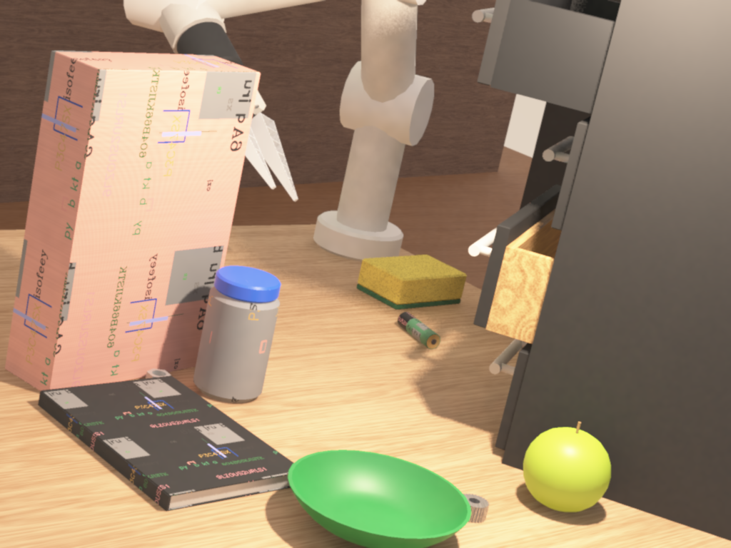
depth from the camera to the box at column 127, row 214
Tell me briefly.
About 123 centimeters from the camera.
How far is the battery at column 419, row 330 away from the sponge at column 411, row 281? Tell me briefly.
I'd say 11 centimeters.
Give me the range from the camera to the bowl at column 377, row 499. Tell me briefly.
The depth is 117 centimeters.
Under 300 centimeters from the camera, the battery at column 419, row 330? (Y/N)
Y
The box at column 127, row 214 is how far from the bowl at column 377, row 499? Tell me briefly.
Just about 32 centimeters.
